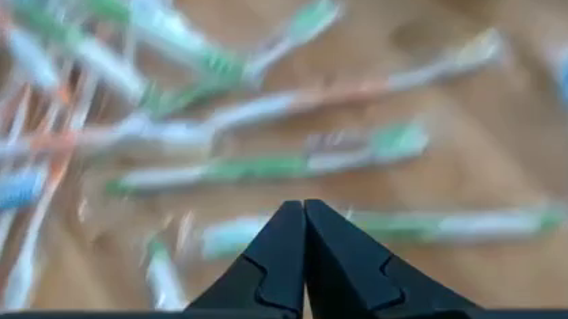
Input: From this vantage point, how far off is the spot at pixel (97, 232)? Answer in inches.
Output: 9.9
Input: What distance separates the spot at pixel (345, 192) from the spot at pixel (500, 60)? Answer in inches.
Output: 4.7
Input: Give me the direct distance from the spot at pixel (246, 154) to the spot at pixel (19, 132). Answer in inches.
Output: 5.5
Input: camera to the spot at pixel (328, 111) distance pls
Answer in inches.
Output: 10.1
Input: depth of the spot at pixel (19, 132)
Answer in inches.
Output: 10.2
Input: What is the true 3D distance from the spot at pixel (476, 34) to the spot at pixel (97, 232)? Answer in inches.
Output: 9.9
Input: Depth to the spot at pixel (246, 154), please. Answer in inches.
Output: 10.0
